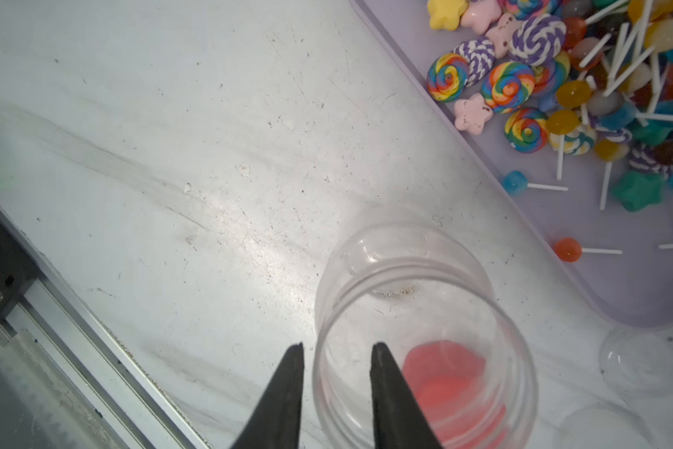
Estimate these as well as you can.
**Question:** which way to nudge the arm for the jar at (415, 253), left or right
**Answer:** Right.

